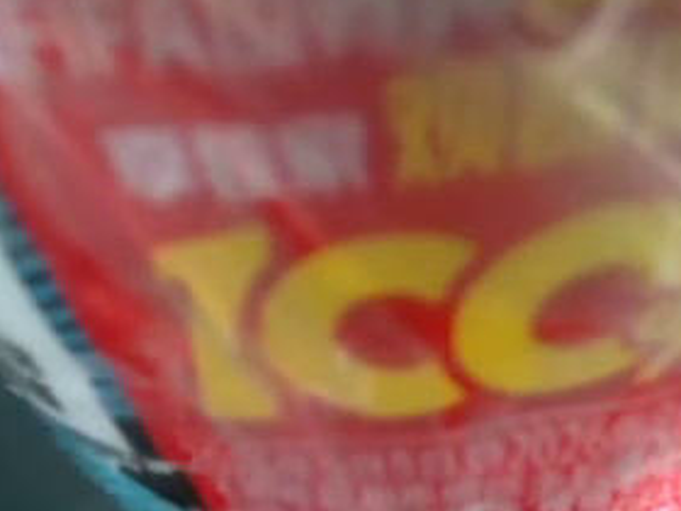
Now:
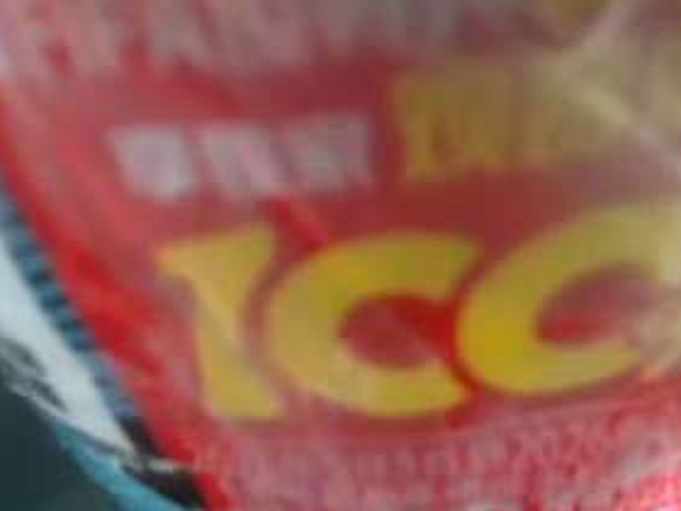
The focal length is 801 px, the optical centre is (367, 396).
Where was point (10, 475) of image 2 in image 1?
out of view
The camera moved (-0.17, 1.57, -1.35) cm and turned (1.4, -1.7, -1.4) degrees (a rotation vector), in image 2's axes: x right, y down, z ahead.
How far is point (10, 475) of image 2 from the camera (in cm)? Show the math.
In image 1: out of view, so can't triangulate
Estimated depth ~ 28.3 cm
